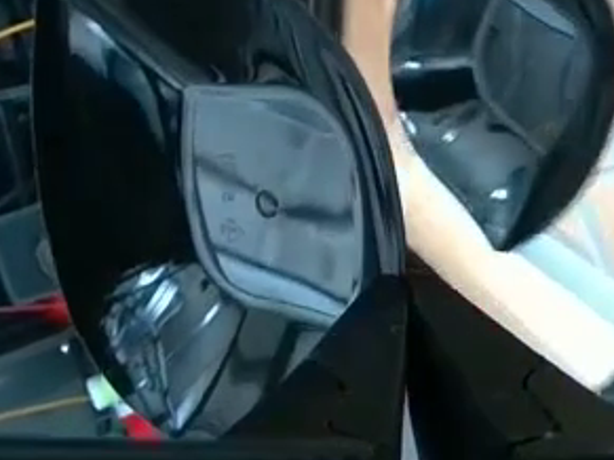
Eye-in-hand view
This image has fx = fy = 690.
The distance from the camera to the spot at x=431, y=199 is fifty-four centimetres.
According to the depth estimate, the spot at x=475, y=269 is fifty-two centimetres from the camera.
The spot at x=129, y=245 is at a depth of fifteen centimetres.
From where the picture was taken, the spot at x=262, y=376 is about fourteen centimetres away.
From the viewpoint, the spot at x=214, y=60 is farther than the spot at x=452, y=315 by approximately four centimetres.
